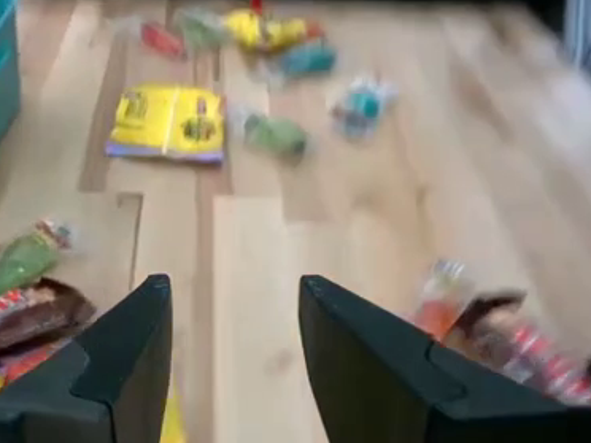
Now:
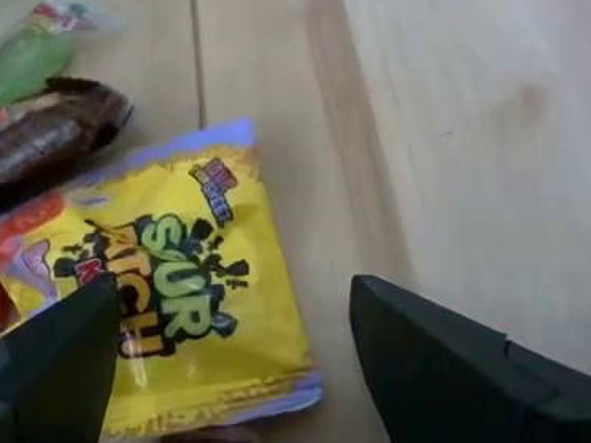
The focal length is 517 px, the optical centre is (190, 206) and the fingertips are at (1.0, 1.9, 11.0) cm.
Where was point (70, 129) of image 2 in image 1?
[62, 319]
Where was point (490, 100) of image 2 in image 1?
[268, 354]
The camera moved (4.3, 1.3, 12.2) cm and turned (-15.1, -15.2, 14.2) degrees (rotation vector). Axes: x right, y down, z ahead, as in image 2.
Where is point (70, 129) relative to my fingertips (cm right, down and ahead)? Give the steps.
Match in image 1: (62, 319)
Lens distortion: small
Without the rotation = (62, 319) rotated by (15.1, 15.2, -14.2) degrees = (216, 190)
Shift in x = 216 − 70 = 146 px
Pixels from centre = 216 − 190 = 26 px
Depth = (focal length × move right − pixels from centre × move ahead) / shift = (517 × 4.3 − 26 × 12.2) / 146 = (2223.1 − 317.2) / 146 = 1905.9 / 146 = 13.1 cm
Right of the camera = (x − centre x) × depth / focal length = (70 − 190) × 13.1 / 517 = -3.0 cm
Down from the camera = (y − centre y) × depth / focal length = (129 − 206) × 13.1 / 517 = -2.0 cm
From the fingertips = (right, down, depth) − fingertips = (-3.0, -2.0, 13.1) − (1.0, 1.9, 11.0) = (-4.0, -3.9, 2.1) cm
Between the fingers? no
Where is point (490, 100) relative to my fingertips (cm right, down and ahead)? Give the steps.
Match in image 1: (268, 354)
Lens distortion: small
Without the rotation = (268, 354) rotated by (15.1, 15.2, -14.2) degrees = (431, 179)
Shift in y = 179 − 100 = 79 px
Pixels from centre = 179 − 206 = -27 px
Depth = (focal length × move down − pixels from centre × move ahead) / shift = (517 × 1.3 − (-27) × 12.2) / 79 = (672.1 − (-329.4)) / 79 = 1001.5 / 79 = 12.7 cm
Right of the camera = (x − centre x) × depth / focal length = (490 − 190) × 12.7 / 517 = 7.4 cm
Down from the camera = (y − centre y) × depth / focal length = (100 − 206) × 12.7 / 517 = -2.6 cm
From the fingertips = (right, down, depth) − fingertips = (7.4, -2.6, 12.7) − (1.0, 1.9, 11.0) = (6.4, -4.5, 1.7) cm
Between the fingers? no
